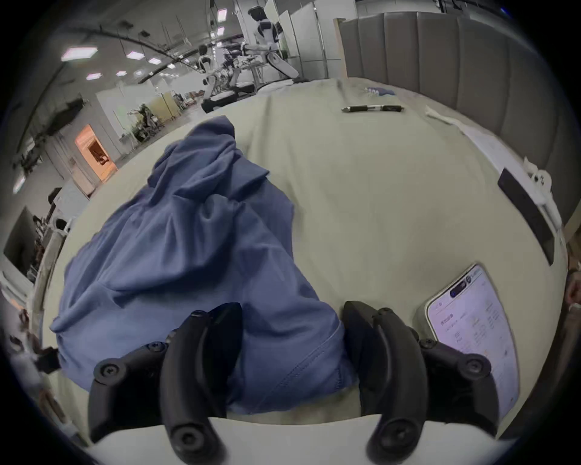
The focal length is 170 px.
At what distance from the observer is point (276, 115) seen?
0.277 m

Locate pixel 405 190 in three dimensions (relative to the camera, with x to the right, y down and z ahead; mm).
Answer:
(102, -37, 127)

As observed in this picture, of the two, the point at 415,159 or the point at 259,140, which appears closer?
the point at 415,159

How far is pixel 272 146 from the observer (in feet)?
0.645

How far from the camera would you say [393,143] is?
174 mm

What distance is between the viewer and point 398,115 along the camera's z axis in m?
0.234

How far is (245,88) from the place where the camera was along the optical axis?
321.6 cm

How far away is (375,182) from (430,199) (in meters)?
0.055

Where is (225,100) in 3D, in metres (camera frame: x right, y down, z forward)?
(-1.247, -2.537, 2.531)

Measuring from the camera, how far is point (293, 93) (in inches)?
15.94

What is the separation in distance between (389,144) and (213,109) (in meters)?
3.772

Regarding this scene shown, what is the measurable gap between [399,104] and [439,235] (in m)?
0.384

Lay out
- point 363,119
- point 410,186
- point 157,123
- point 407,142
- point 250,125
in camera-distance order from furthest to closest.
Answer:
point 157,123
point 250,125
point 363,119
point 407,142
point 410,186

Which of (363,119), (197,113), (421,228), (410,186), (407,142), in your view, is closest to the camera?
(421,228)

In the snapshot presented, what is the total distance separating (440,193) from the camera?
120 mm

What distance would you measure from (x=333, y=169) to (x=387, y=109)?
26.2cm

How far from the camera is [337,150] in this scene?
0.563ft

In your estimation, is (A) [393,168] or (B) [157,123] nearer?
(A) [393,168]

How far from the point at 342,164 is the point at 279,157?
0.070m

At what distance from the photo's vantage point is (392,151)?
16.3 centimetres

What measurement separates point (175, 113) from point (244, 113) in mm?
7221

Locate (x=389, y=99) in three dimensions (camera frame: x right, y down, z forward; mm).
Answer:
(257, -346, 310)

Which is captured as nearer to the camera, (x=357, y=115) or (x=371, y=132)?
(x=371, y=132)
